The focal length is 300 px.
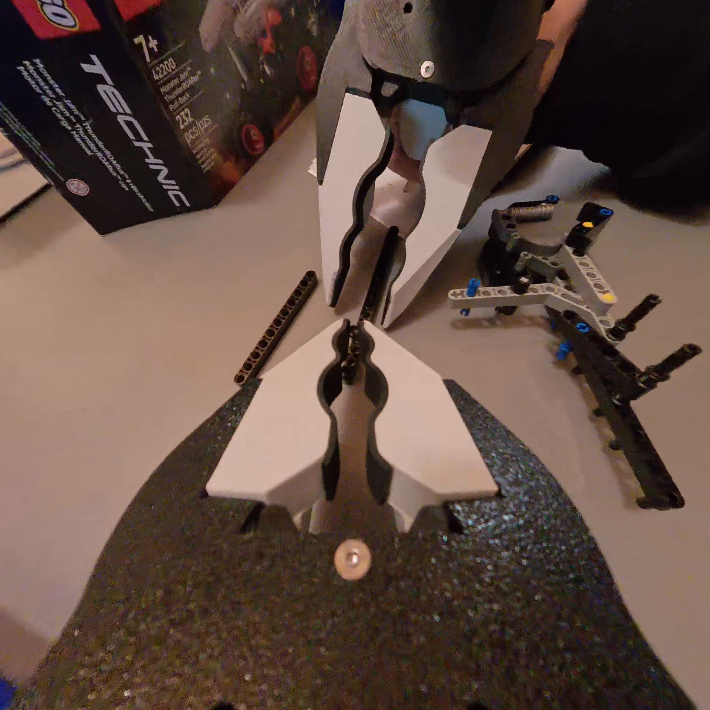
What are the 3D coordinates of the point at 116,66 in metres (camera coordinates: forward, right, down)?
(0.158, -0.126, -0.153)

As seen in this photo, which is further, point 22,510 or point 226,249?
point 226,249

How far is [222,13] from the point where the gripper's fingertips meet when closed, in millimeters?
221

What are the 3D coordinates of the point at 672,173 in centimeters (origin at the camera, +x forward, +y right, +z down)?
(18.6, 19.9, -11.4)

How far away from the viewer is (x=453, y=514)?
0.06 m

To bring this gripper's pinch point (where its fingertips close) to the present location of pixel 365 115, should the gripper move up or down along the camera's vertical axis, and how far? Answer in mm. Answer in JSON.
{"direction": "up", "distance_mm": 98}

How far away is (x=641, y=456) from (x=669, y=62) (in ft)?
0.66

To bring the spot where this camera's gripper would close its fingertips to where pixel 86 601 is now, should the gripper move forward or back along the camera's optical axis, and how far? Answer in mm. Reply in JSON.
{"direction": "back", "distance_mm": 103}

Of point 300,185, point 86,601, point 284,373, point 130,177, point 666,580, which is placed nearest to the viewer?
point 86,601

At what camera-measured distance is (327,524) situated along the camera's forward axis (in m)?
0.14

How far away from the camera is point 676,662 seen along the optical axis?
0.378ft

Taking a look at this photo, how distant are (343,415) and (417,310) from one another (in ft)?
0.26

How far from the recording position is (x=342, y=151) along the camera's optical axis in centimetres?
14.6

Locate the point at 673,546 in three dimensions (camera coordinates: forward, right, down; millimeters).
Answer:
(131, 140, 84)

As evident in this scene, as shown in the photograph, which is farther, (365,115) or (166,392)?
(166,392)

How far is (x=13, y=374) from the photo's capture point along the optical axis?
18.4 cm

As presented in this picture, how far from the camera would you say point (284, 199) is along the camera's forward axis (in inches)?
9.41

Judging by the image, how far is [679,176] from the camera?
18.8cm

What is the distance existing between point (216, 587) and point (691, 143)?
300 mm

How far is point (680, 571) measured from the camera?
4.99 inches

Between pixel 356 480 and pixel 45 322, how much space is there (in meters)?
0.23

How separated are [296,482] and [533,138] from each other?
257 millimetres

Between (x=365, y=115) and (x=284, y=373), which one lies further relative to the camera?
(x=365, y=115)

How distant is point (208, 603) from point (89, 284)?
251 mm

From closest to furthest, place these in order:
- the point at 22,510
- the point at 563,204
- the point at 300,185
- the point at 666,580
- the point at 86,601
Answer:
the point at 86,601
the point at 666,580
the point at 22,510
the point at 563,204
the point at 300,185

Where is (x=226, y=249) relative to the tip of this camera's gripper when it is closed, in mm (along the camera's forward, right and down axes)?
(66, -95, -63)

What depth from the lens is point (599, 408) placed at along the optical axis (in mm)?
145
